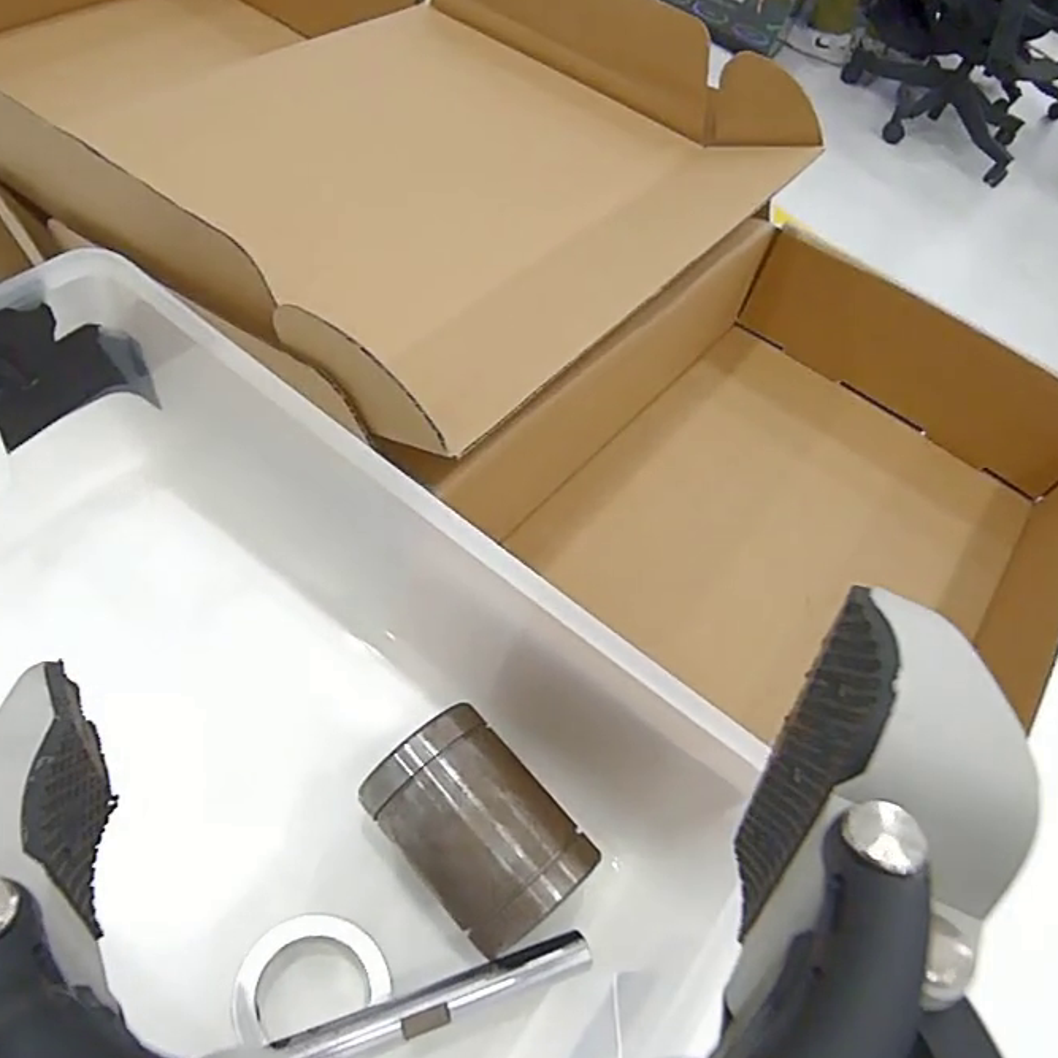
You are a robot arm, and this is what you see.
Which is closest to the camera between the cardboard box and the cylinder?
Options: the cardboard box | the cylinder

the cylinder

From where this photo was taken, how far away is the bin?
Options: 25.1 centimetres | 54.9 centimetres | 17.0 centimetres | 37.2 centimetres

25.1 centimetres

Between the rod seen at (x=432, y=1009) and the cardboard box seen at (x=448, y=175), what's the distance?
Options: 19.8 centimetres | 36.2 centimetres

36.2 centimetres

